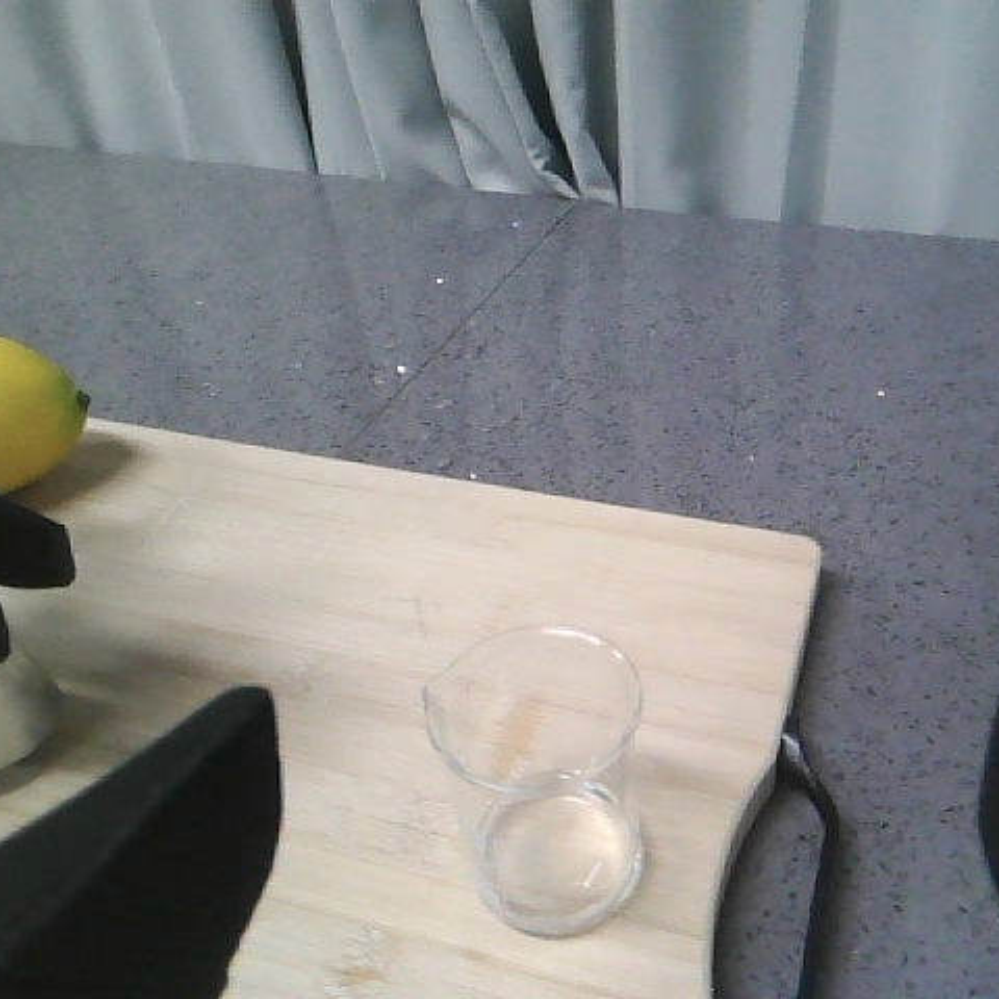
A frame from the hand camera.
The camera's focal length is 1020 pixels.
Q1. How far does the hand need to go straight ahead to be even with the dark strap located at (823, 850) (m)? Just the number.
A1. 0.120

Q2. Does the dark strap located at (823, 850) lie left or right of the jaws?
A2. right

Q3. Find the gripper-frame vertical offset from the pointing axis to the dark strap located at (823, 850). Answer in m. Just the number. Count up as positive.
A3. -0.116

